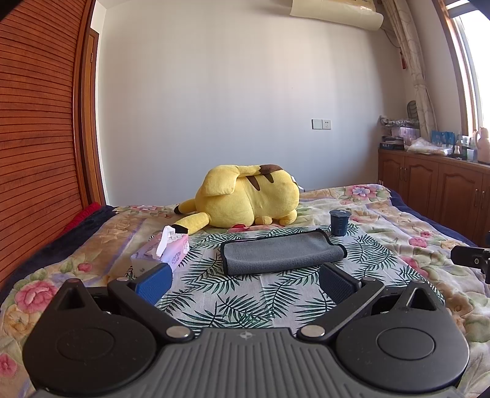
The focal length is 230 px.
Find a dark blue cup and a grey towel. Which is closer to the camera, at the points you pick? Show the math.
Dark blue cup: pixel (339, 222), depth ≈ 63.1 cm
Grey towel: pixel (282, 253), depth ≈ 55.6 cm
Depths: 55.6 < 63.1
Closer to the camera: grey towel
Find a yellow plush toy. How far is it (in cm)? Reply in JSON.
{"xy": [245, 199], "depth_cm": 79.9}
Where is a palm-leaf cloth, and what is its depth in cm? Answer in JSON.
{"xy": [245, 294], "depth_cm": 41.4}
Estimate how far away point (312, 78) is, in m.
1.597
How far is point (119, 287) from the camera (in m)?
0.083
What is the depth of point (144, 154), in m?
1.702
